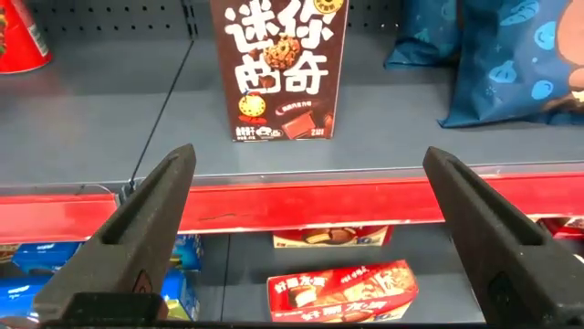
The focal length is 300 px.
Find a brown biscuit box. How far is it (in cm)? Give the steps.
Location: (277, 64)
Opposite edges: (221, 70), (338, 70)
Size in pixels = 338 − 221 = 117 px
Real size ≈ 9.6 cm
Depth = focal length × real size ÷ size in pixels = 300 × 9.6 ÷ 117 = 24.6 cm
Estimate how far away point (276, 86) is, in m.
0.249
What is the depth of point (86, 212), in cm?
23.9
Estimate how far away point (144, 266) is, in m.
0.080
